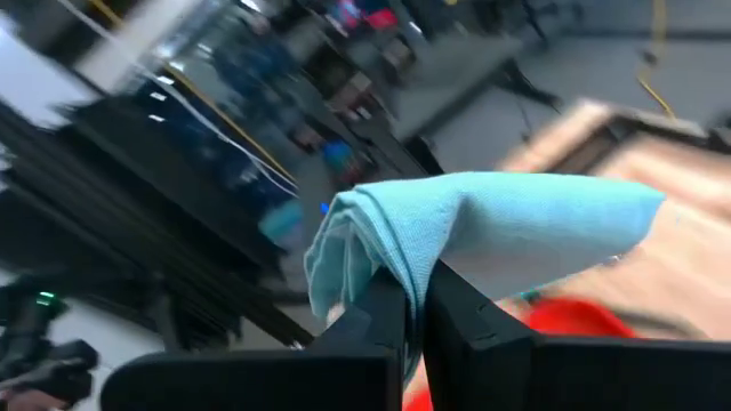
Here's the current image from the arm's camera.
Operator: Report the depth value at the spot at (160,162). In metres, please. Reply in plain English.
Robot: The spot at (160,162) is at a depth of 2.522 metres.
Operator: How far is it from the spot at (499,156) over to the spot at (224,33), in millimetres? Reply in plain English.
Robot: The straight-line distance between the spot at (499,156) and the spot at (224,33) is 2517 millimetres.
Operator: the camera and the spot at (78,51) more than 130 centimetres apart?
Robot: yes
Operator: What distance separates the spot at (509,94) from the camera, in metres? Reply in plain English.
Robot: Relative to the camera, the spot at (509,94) sits at a depth of 2.727 metres.
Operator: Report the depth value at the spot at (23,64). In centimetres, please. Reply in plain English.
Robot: Looking through the camera, the spot at (23,64) is about 228.8 centimetres away.
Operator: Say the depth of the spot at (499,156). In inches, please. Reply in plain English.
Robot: Along the camera's viewing axis, the spot at (499,156) is 90.2 inches out.
